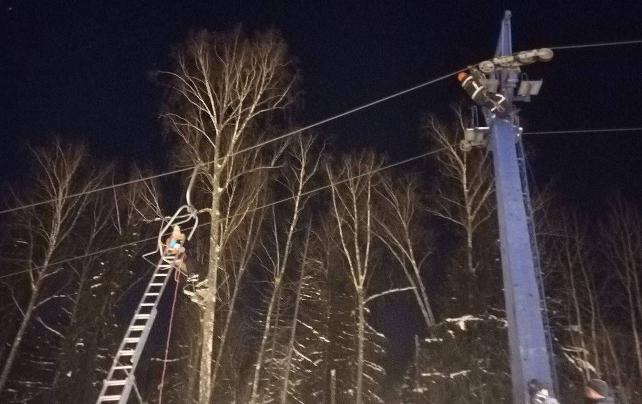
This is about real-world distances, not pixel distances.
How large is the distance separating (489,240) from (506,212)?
9854 millimetres

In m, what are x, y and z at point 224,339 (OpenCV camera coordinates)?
(-2.78, 3.94, 15.39)

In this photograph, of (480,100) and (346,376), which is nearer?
(480,100)

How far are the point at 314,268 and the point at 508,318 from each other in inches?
533

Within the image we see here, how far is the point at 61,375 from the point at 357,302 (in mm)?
10441

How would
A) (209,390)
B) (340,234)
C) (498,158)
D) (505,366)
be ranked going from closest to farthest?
(498,158) → (209,390) → (505,366) → (340,234)

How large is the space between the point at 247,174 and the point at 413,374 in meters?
8.42

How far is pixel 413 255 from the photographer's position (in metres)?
16.5

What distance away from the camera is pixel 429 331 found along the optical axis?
15352 millimetres

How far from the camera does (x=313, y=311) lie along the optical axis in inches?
756

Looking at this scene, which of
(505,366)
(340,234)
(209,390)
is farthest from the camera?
(340,234)

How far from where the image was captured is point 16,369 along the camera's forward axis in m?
19.1

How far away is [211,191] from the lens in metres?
11.8

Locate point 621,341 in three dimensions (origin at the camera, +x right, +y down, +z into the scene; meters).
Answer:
(11.14, 5.18, 19.86)

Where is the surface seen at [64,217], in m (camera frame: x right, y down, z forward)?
(-8.07, 0.49, 16.84)

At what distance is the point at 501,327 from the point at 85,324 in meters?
14.2

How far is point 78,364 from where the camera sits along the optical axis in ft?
61.8

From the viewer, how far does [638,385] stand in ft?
64.3

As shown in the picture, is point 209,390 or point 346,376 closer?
point 209,390

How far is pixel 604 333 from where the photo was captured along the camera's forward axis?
19.9 meters

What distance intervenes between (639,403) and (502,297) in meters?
7.94

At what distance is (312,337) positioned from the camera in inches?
754

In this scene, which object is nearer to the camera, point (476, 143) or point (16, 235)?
point (476, 143)
